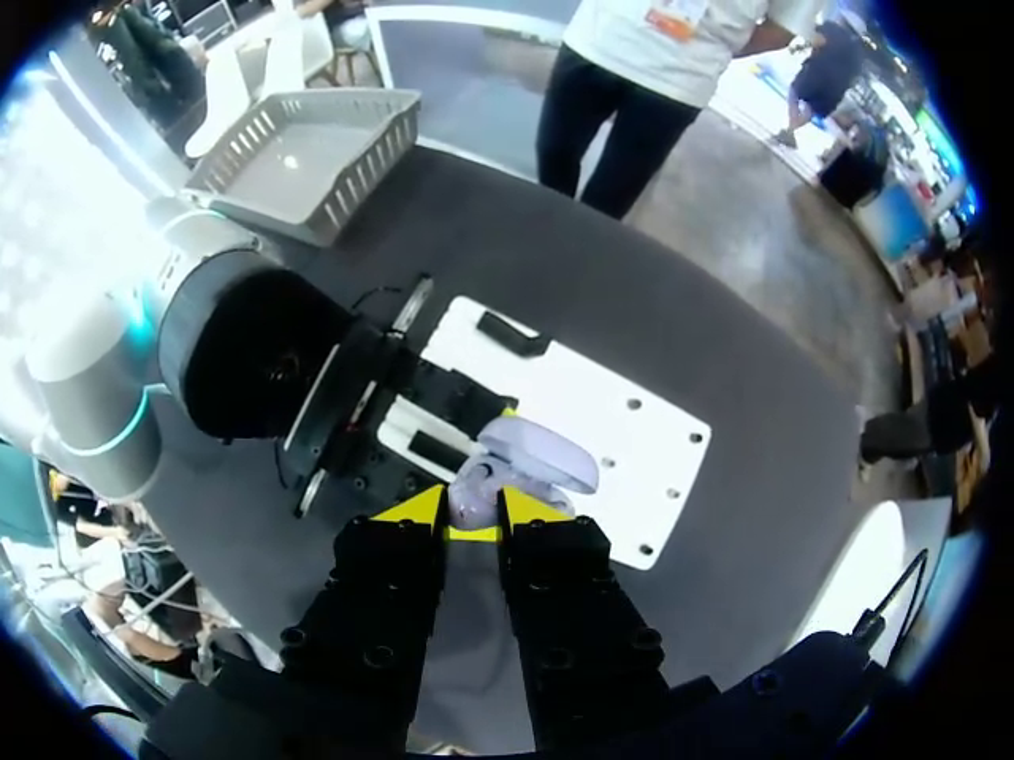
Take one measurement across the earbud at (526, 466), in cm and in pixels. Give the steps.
True size ≈ 4.8 cm
Endpoints: (454, 479), (590, 456)
Apparent size = sqrt((590 - 454)^2 + (479 - 456)^2) = 138 px
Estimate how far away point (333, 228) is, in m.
0.326
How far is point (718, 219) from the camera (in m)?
1.152
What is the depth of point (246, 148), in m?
0.363
